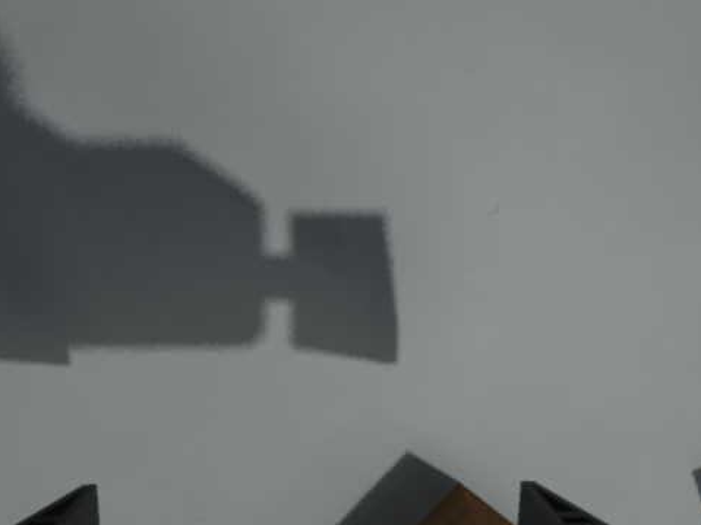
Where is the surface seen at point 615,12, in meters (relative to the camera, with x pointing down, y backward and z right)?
(-0.061, -0.160, 0.065)

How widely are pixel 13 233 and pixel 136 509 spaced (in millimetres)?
84

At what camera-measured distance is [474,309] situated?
0.177 metres

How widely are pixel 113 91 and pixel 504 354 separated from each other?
12.3 cm

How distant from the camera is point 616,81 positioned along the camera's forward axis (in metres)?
0.164

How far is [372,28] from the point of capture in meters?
0.157

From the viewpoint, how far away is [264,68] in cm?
15.8

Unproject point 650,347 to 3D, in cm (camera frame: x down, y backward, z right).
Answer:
(2.3, -18.3, 8.1)

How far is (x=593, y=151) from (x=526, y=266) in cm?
3.4

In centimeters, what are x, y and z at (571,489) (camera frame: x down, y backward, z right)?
(6.4, -19.2, 6.3)

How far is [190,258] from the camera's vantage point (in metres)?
0.169

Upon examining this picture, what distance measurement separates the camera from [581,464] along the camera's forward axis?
190 millimetres

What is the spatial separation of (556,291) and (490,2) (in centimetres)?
7.6

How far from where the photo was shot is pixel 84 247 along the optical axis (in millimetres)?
166

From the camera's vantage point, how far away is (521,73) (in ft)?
0.532

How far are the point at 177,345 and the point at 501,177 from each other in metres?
0.096

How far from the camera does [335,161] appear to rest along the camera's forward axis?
0.165 m
